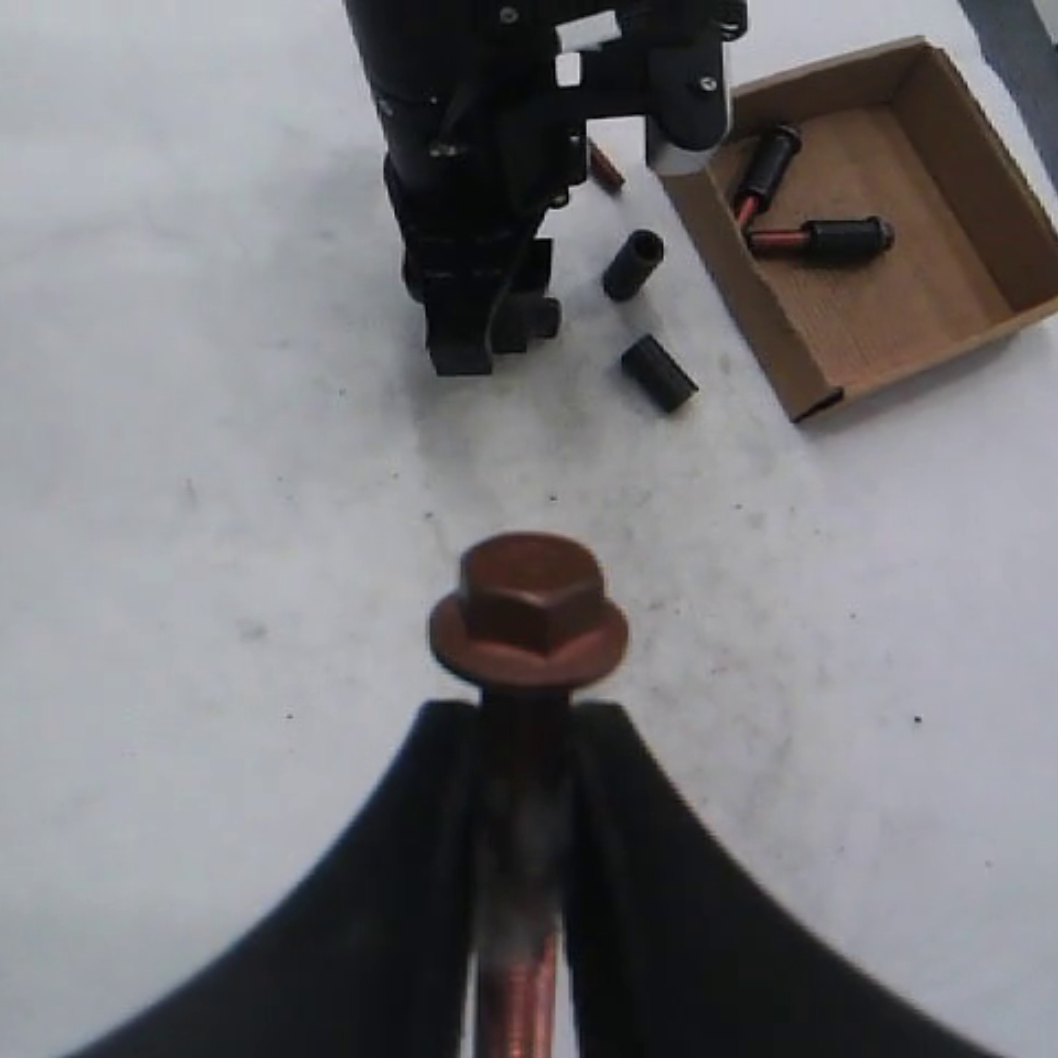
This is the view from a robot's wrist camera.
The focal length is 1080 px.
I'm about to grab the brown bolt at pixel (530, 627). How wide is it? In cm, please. 1.9 centimetres
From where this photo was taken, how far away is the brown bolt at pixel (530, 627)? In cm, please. 10.4 centimetres
